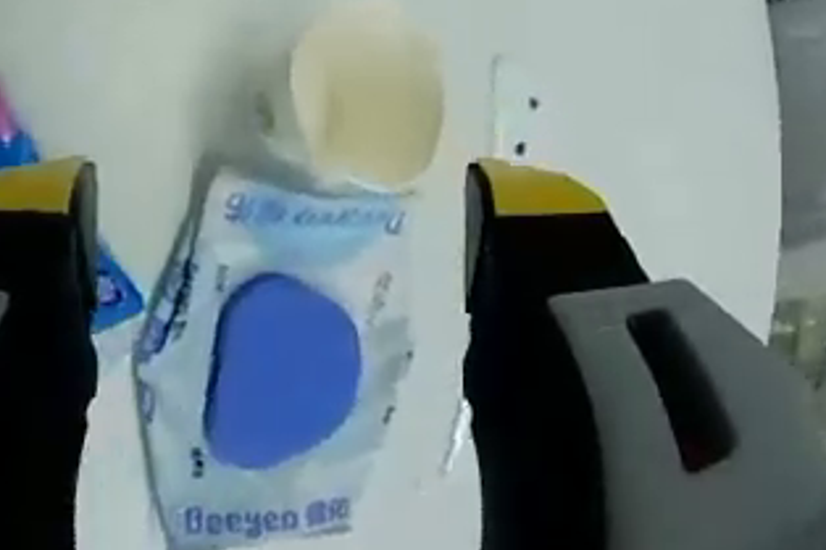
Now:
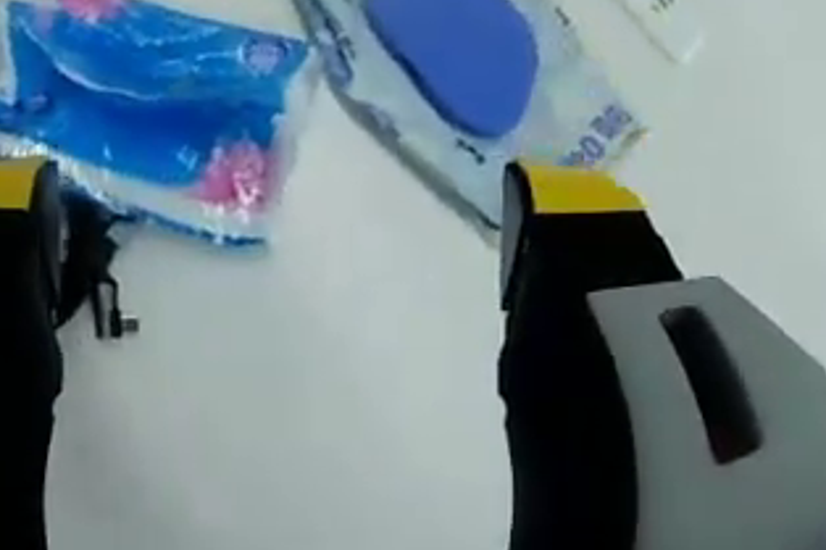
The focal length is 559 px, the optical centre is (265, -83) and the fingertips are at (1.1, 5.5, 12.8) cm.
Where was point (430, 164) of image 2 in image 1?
[156, 453]
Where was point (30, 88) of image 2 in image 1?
out of view
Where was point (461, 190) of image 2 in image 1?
[161, 488]
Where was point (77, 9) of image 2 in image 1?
out of view
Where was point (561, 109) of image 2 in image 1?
[304, 480]
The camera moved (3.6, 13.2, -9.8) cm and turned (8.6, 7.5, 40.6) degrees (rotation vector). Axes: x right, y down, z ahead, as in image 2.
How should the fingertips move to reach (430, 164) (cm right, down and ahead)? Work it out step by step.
Same point in image 1: (156, 453)
Lens distortion: too large to triangulate
Depth ≈ 22.3 cm
Right of the camera ≈ 7.3 cm
Down from the camera ≈ 11.0 cm
Offset = (right, down, depth) - fingertips = (7.3, 11.0, 22.3) - (1.1, 5.5, 12.8) = (6.2, 5.5, 9.5) cm
Between the fingers? no
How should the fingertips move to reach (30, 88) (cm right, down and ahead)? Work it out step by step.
Same point in image 1: out of view, so can't triangulate
Depth ≈ 21.5 cm
Right of the camera ≈ -10.1 cm
Down from the camera ≈ 7.3 cm
Offset = (right, down, depth) - fingertips = (-10.1, 7.3, 21.5) - (1.1, 5.5, 12.8) = (-11.2, 1.8, 8.7) cm
Between the fingers? no
